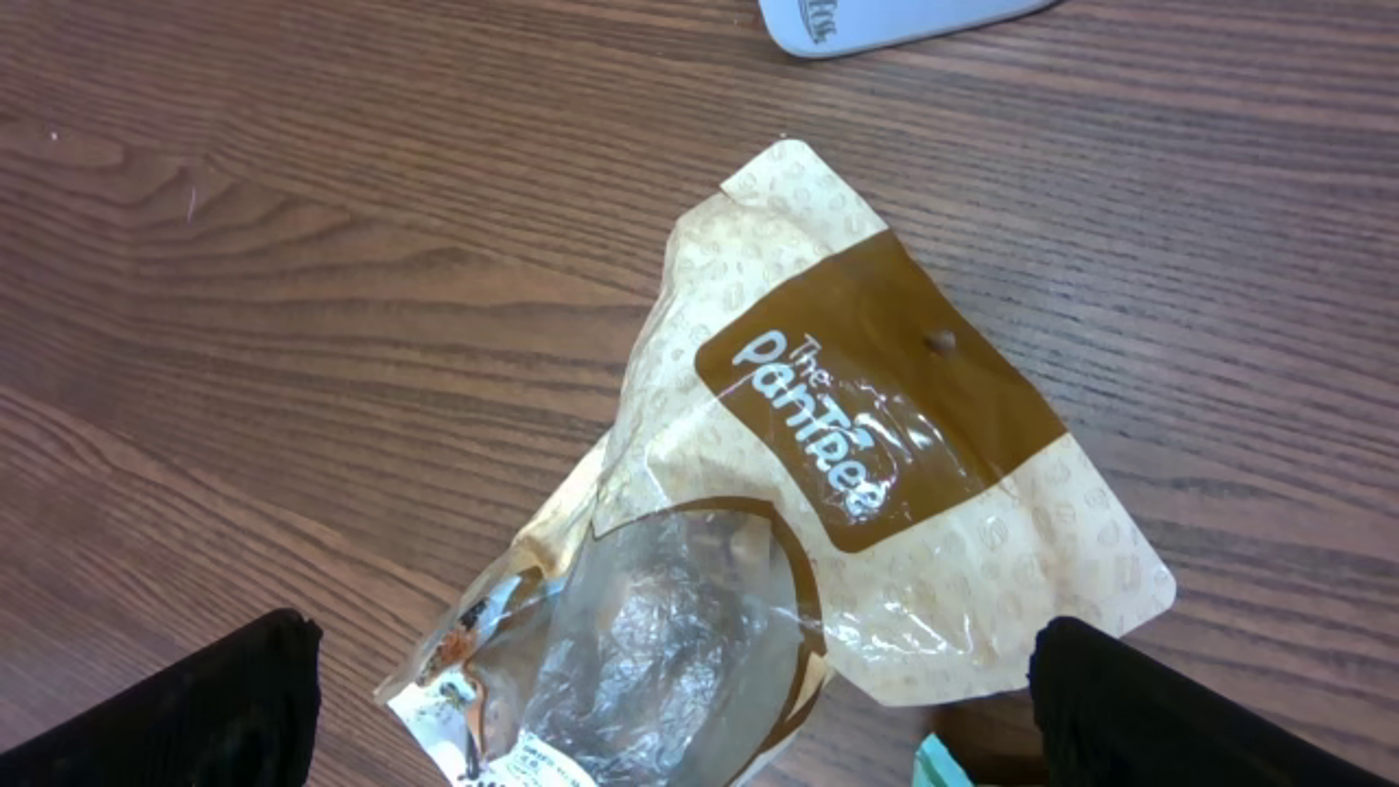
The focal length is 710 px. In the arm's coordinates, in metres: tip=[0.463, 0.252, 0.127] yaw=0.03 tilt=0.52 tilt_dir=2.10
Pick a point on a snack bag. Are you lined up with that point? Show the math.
Snack bag: at (833, 512)
Going straight down, the gripper lands at: (784, 539)
Error right in the image ~ 0.012 m
Error up in the image ~ 0.008 m
Image right, in the arm's axes = (cos(yaw), sin(yaw)) = (cos(0.03), sin(0.03)) = (1.000, 0.030)
Image up, in the arm's axes = (-sin(yaw), cos(yaw)) = (-0.030, 1.000)
Move = error right * image right + error up * image up = 0.012 * (1.000, 0.030) + 0.008 * (-0.030, 1.000) = (0.012, 0.008) m
Goal = tip + move = (0.463, 0.252) + (0.012, 0.008) = (0.475, 0.260) m
Length of the move = sqrt(0.012**2 + 0.008**2) = 0.014 m
Lined up (within 0.02 m)? 0.014 < 0.02, so yes
